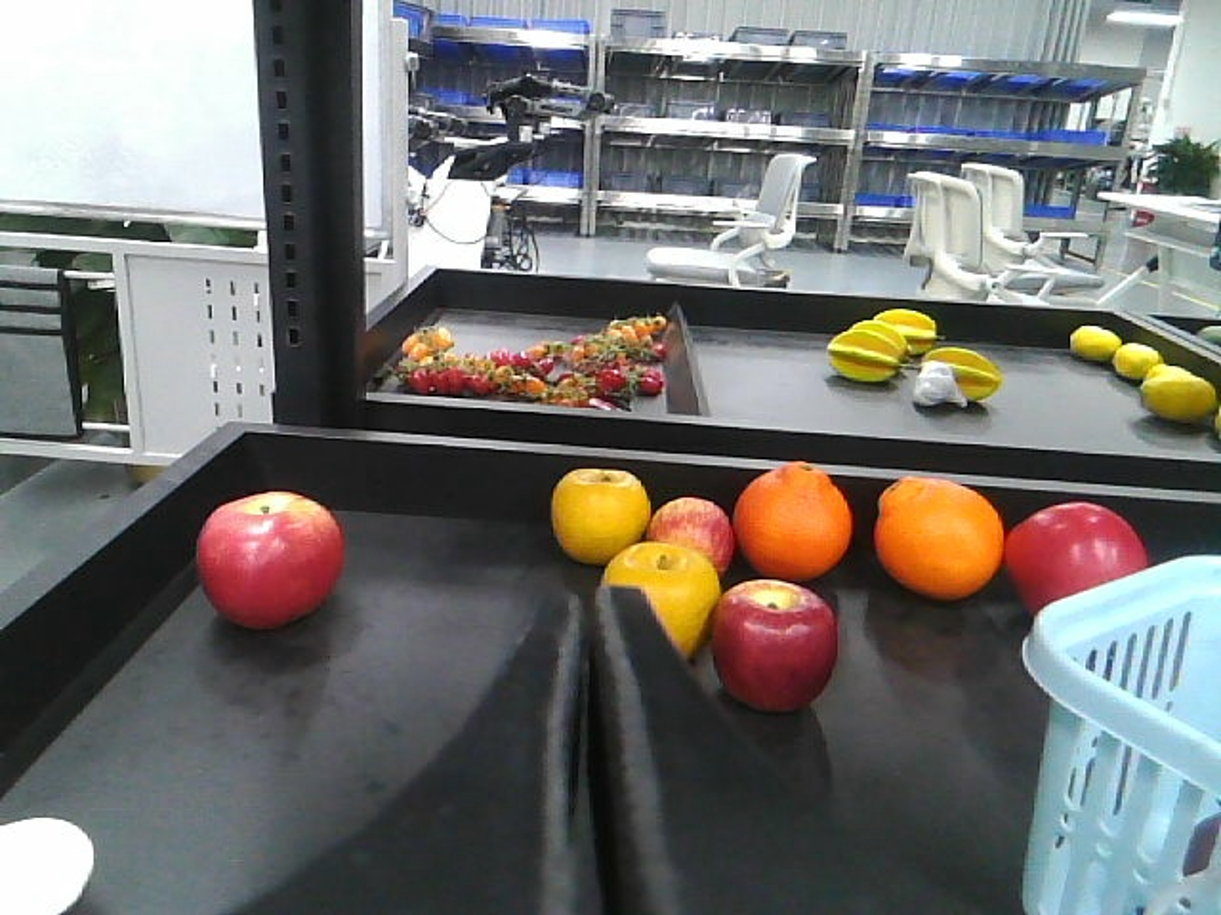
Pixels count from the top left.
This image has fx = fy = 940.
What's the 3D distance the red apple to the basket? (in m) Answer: ~0.216 m.
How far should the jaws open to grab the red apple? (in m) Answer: ~0.076 m.
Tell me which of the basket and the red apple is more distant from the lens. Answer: The red apple.
